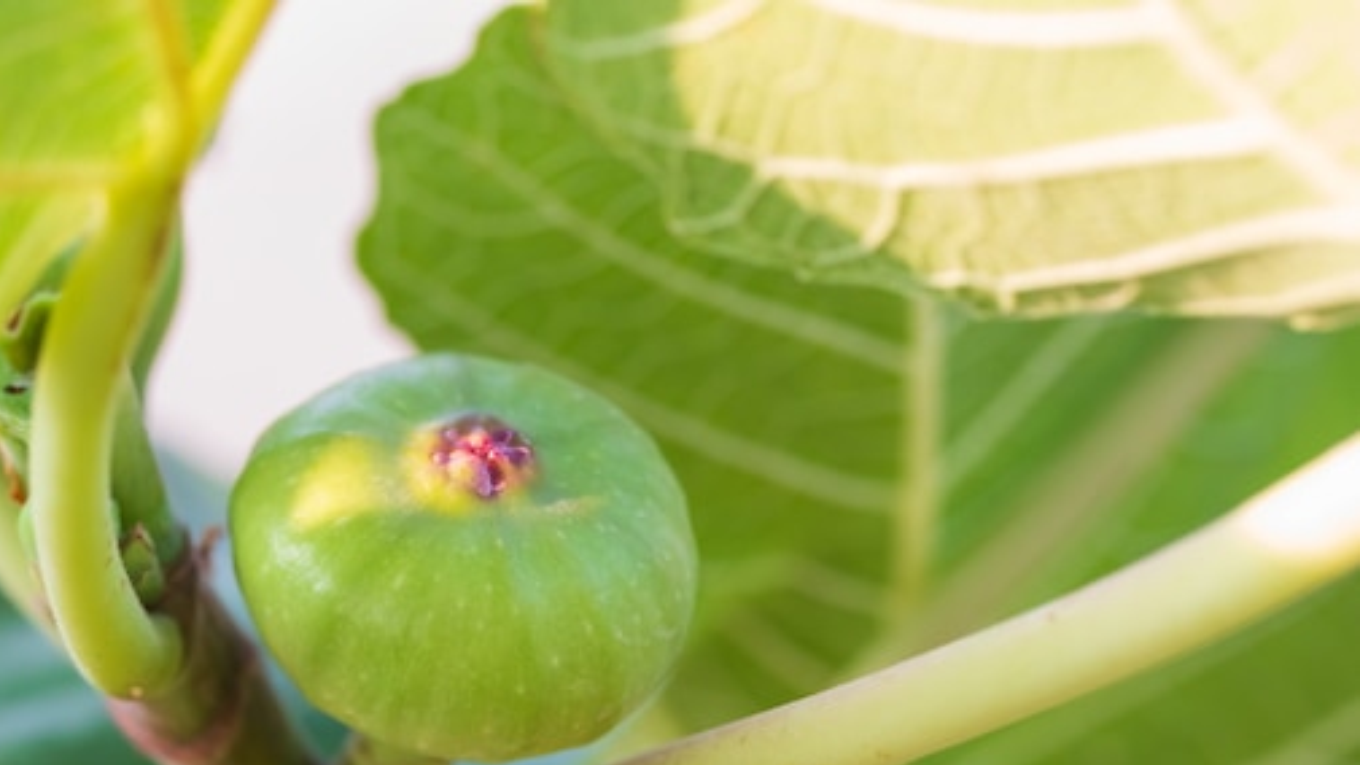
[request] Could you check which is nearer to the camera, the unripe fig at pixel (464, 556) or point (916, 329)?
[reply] the unripe fig at pixel (464, 556)
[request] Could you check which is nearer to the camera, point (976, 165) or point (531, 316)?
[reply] point (976, 165)
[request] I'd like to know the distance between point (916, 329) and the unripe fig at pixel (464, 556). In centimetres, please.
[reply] 11.7 cm
